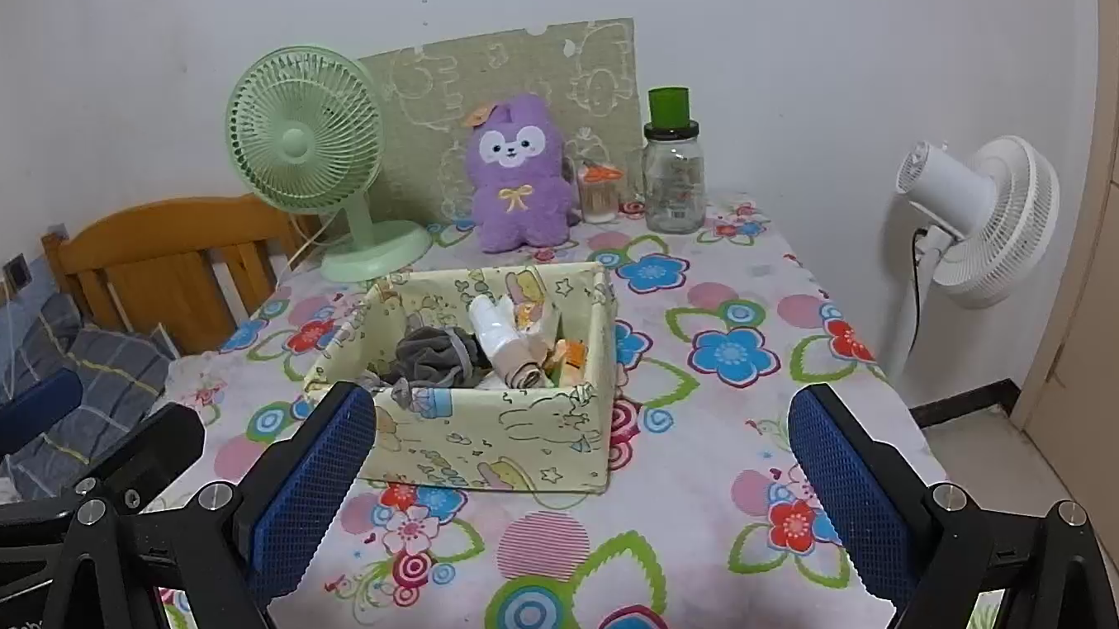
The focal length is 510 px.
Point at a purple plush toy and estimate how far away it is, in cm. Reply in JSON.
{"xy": [513, 157], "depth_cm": 66.1}
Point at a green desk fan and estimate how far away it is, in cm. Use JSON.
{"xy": [302, 111], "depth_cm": 51.1}
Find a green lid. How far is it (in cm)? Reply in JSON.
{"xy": [669, 104], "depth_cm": 60.0}
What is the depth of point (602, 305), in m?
0.35
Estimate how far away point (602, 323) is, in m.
0.33
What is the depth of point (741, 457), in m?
0.32
